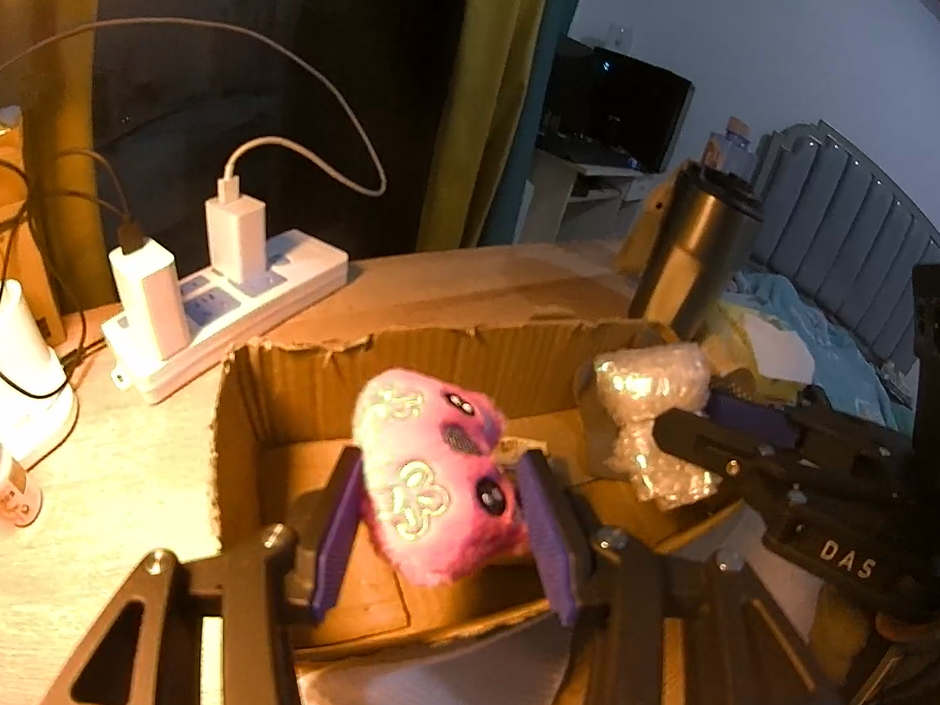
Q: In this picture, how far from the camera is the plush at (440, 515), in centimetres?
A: 9.5 centimetres
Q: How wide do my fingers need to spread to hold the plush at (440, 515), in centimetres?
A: 3.7 centimetres
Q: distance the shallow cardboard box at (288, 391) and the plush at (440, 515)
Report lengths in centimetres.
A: 11.4 centimetres
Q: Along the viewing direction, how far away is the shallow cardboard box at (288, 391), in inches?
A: 7.1 inches
